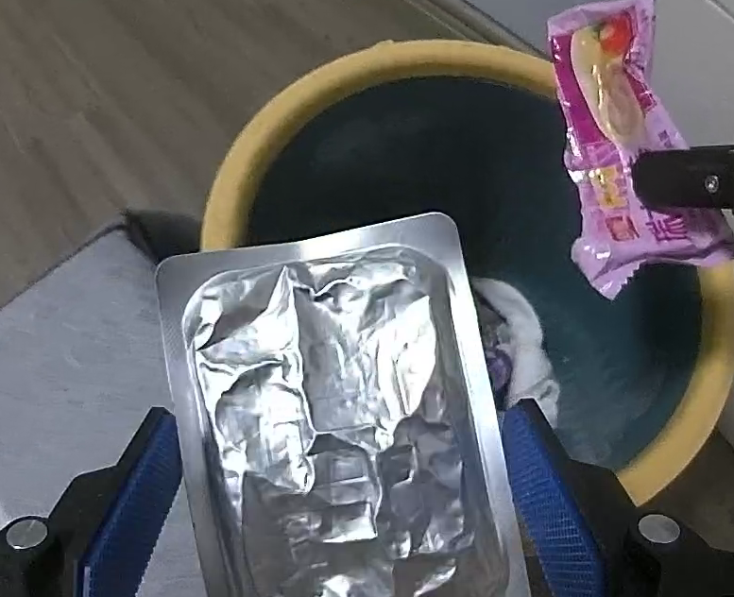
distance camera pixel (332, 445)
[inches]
4.3 in
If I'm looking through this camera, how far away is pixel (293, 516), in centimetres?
10.8 cm
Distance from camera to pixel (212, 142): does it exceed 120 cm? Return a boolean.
false
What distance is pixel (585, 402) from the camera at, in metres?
0.377 m
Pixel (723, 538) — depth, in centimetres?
45.1 cm
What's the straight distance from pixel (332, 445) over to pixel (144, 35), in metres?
0.720 m
